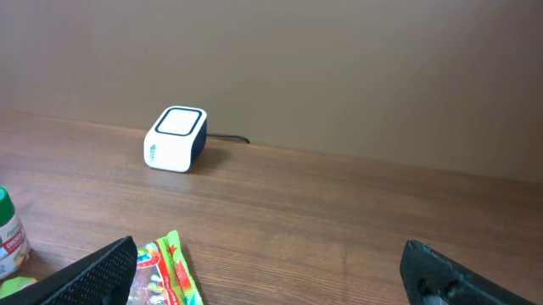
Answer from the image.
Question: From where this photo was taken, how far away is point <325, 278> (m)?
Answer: 0.318 m

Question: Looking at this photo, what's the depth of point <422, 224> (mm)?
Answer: 421 mm

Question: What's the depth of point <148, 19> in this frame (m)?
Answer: 0.557 m

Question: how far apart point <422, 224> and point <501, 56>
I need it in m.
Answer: 0.342 m

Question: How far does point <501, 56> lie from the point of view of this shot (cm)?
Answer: 48.7 cm

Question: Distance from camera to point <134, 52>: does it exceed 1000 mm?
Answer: no

